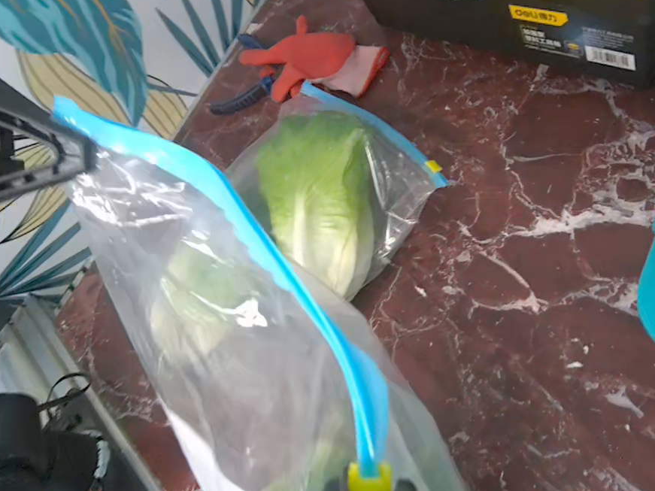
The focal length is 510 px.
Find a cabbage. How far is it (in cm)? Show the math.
Position in the image: (310, 162)
Opposite edges: (267, 212), (374, 201)
Size in the image = sqrt((374 - 267)^2 + (212 - 201)^2) = 108 px
True size ≈ 9.9 cm
Distance from the camera = focal length * true size / size in the image = 510 * 9.9 / 108 = 46.8 cm
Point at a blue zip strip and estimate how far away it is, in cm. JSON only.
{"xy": [325, 97], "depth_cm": 56.2}
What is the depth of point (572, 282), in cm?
41.5
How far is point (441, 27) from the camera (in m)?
0.553
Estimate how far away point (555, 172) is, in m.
0.459
